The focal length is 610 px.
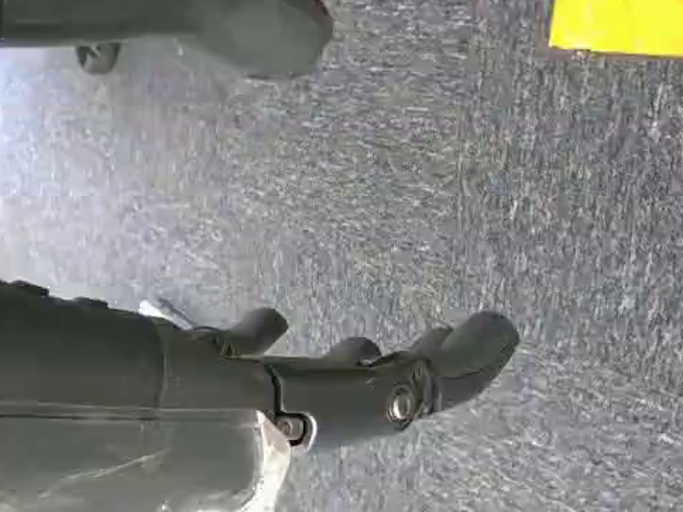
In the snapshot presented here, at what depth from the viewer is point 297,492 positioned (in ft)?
3.704

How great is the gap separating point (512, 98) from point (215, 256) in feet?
2.217

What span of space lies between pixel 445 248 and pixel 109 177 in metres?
0.967

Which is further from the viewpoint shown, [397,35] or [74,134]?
[74,134]

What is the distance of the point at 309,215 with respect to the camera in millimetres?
950

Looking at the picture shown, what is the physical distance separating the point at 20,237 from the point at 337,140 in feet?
5.327

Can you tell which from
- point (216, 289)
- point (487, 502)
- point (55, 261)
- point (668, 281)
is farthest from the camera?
point (55, 261)

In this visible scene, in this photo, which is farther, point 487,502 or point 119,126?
point 119,126

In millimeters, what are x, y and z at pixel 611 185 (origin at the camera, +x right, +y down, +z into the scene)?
(275, -72, 617)

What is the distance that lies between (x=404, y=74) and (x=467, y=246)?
9.13 inches

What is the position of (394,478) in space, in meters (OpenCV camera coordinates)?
(0.081, 0.340, 0.936)

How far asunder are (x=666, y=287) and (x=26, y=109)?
5.905 ft

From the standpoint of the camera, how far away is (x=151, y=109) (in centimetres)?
122.8

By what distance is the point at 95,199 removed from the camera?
1534mm

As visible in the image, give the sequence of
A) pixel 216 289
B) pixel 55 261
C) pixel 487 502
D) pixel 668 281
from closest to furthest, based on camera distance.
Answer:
pixel 668 281 → pixel 487 502 → pixel 216 289 → pixel 55 261

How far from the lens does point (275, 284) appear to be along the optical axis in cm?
104.8

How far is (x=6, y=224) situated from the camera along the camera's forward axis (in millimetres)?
2190

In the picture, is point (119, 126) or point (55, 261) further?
point (55, 261)

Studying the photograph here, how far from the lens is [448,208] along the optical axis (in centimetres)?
76.5

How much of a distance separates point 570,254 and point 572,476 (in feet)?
0.877

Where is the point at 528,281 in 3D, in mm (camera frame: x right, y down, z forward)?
(217, 29, 707)

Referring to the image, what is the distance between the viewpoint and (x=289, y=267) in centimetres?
101.1

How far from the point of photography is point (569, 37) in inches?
24.18
